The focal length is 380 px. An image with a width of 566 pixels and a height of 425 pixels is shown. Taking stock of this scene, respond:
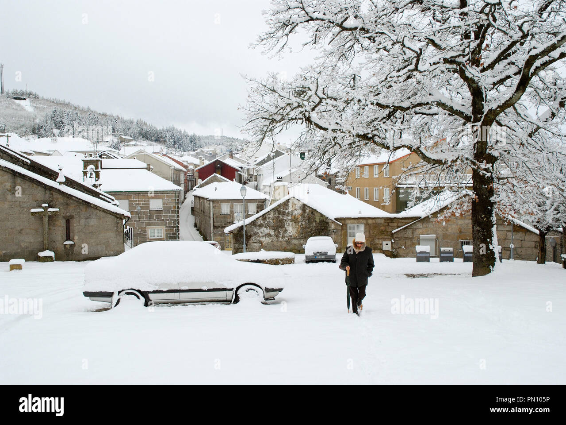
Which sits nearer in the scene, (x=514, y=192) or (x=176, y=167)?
(x=514, y=192)

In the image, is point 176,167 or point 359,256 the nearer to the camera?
point 359,256

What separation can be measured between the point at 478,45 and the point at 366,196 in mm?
41806

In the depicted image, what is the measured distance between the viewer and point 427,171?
1258cm

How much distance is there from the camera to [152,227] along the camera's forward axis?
3795 centimetres

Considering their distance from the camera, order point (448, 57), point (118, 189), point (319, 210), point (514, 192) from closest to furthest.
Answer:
point (448, 57) < point (514, 192) < point (319, 210) < point (118, 189)

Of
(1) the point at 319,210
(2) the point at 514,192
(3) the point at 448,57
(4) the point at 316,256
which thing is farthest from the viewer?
(1) the point at 319,210

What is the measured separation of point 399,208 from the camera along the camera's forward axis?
44420 millimetres

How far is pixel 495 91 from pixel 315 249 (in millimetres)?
10825

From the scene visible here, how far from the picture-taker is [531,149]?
11.2 m

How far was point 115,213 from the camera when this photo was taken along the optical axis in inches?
673

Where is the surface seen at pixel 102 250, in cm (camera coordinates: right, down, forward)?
(-813, 173, 1712)

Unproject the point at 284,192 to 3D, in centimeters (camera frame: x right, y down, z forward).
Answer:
(19, -188, 3541)

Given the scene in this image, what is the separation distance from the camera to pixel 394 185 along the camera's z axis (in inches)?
517

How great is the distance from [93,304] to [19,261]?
7.50m

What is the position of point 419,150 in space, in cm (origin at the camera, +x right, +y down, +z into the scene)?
(402, -181, 1111)

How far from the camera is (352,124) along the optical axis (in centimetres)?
1088

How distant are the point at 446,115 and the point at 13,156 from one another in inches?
706

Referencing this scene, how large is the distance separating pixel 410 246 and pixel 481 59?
581 inches

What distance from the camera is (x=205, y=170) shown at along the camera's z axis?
71.9 metres

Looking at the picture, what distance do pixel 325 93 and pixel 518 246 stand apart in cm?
1893

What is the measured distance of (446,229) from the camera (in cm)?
2421

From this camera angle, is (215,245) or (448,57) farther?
(215,245)
